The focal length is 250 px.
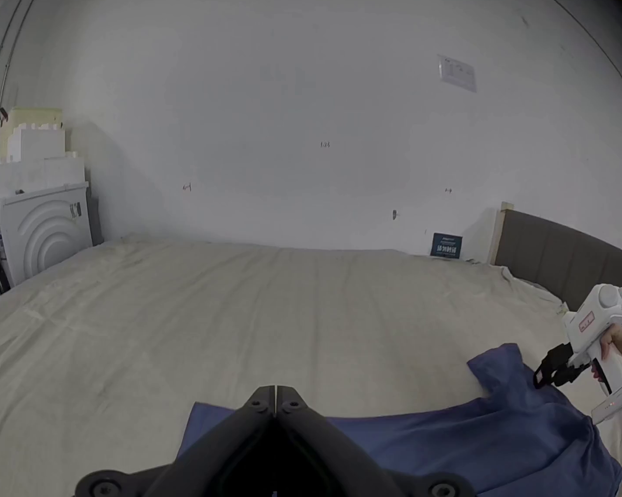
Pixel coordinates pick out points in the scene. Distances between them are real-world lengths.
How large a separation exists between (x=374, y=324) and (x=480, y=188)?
1.054m

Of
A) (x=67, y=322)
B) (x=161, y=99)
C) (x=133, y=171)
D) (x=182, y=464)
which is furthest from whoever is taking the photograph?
(x=133, y=171)

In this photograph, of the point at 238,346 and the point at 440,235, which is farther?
the point at 440,235

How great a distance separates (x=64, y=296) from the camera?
433mm

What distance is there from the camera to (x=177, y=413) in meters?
0.231

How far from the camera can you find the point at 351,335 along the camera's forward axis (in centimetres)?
45.5

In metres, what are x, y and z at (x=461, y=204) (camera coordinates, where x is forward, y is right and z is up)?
(1.105, 0.753, 0.235)

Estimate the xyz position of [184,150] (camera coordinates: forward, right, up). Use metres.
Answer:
(1.035, -0.583, 0.493)

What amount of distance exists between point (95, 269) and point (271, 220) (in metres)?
0.770

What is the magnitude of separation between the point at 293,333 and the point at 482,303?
58.5 centimetres

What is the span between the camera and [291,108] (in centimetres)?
100.2

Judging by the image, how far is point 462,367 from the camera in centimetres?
37.4

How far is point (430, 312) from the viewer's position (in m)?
0.570

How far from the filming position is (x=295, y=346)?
40.3 cm

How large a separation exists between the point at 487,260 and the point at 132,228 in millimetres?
1964

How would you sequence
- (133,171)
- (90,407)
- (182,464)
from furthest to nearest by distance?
1. (133,171)
2. (90,407)
3. (182,464)

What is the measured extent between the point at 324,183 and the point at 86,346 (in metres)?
1.028

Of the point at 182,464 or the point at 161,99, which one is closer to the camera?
the point at 182,464

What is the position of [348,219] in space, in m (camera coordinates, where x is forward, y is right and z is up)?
(1.128, 0.173, 0.135)

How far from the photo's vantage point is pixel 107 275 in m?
0.596

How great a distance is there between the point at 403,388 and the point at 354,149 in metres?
0.972

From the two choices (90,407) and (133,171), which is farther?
(133,171)

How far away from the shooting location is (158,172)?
41.59 inches
